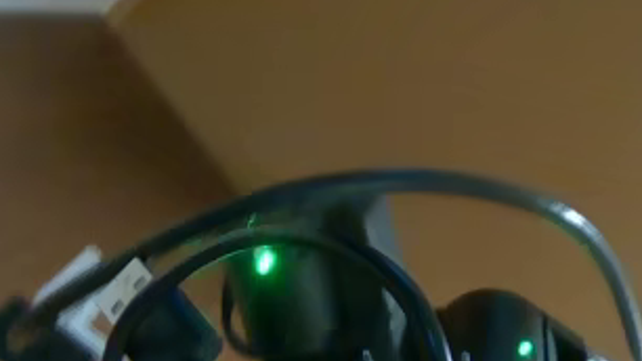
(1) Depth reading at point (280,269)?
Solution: 275 mm
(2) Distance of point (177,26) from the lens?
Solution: 998 mm
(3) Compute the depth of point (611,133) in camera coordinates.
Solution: 772 mm
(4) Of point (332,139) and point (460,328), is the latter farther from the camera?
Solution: no
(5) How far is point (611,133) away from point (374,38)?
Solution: 322 mm
